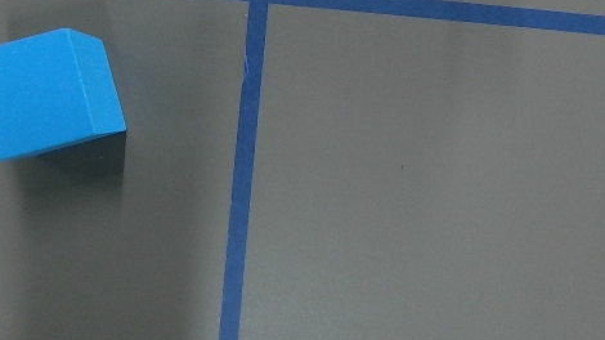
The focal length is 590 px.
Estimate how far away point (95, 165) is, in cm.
30.7
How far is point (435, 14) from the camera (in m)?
0.32
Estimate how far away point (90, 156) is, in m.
0.31
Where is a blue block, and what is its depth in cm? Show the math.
Pixel: (40, 93)
Edges: (25, 39), (54, 148)
Size in pixels = √((54 − 25)² + (148 − 39)²) = 113 px
Physical size ≈ 4.9 cm
Distance = focal length × physical size / size in pixels = 590 × 4.9 / 113 = 25.6 cm
